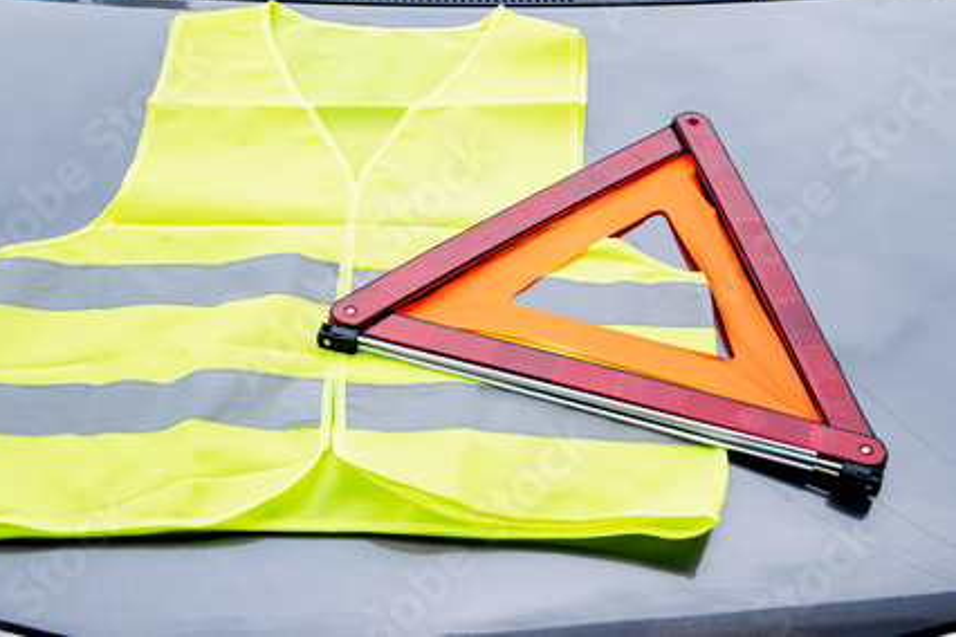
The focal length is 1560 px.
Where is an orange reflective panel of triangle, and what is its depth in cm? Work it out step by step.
Position in the image: (611, 346)
Edges: (400, 310), (786, 351)
Size in the image = sqrt((786 - 400)^2 + (351 - 310)^2) = 388 px
True size ≈ 31.6 cm
Distance from the camera = focal length * true size / size in the image = 1560 * 31.6 / 388 = 127.1 cm
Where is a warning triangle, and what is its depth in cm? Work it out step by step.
Position in the image: (629, 366)
Edges: (342, 299), (840, 371)
Size in the image = sqrt((840 - 342)^2 + (371 - 299)^2) = 503 px
True size ≈ 40.2 cm
Distance from the camera = focal length * true size / size in the image = 1560 * 40.2 / 503 = 124.7 cm
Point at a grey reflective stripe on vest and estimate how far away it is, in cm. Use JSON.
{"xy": [133, 402], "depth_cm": 118.5}
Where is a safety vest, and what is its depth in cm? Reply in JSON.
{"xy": [247, 299], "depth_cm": 124.6}
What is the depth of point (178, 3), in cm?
149.8
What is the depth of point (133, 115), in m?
1.41
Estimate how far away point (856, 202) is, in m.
1.35
